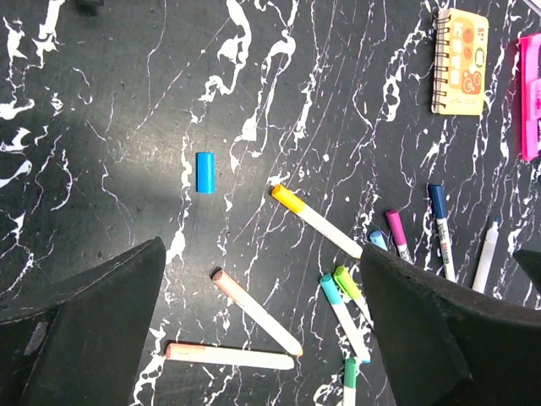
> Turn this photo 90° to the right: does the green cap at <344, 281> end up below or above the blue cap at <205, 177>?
below
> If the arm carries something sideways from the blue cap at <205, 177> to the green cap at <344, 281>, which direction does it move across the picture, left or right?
right
